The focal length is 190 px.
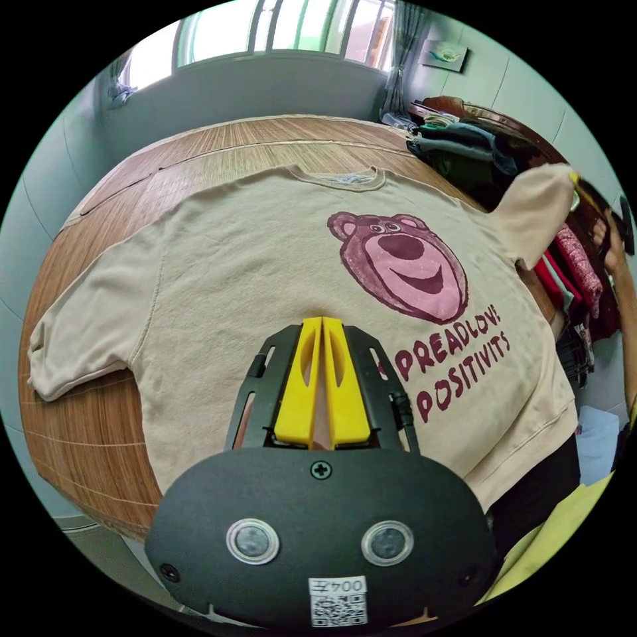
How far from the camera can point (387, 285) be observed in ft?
0.746

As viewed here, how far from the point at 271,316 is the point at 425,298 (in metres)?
0.197

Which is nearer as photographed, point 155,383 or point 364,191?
point 155,383

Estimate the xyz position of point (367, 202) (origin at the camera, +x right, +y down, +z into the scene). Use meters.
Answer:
(0.092, -0.235, 0.311)

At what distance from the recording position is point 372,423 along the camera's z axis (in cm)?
6.6

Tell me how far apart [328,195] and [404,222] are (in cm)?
15.0

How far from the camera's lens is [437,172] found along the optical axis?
1.700 ft

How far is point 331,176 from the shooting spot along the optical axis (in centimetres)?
33.3

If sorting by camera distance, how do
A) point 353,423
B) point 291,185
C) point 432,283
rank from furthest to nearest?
1. point 291,185
2. point 432,283
3. point 353,423

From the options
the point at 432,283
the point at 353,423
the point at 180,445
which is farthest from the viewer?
the point at 432,283

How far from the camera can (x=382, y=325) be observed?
0.202m

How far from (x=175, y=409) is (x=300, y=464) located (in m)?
0.167

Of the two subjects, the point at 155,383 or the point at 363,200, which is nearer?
the point at 155,383

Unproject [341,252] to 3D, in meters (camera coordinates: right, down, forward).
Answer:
(0.028, -0.096, 0.241)

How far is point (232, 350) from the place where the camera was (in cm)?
17.2

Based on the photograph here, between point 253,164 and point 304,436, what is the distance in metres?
0.533

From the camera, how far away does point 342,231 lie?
25.9 cm

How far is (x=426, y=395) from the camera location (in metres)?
0.173

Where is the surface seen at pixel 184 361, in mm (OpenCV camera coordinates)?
(-138, 38, 159)

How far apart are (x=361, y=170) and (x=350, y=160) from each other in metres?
0.071

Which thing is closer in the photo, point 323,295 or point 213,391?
point 213,391

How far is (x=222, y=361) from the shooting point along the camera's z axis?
16.5 cm

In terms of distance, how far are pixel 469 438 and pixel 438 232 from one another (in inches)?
14.23
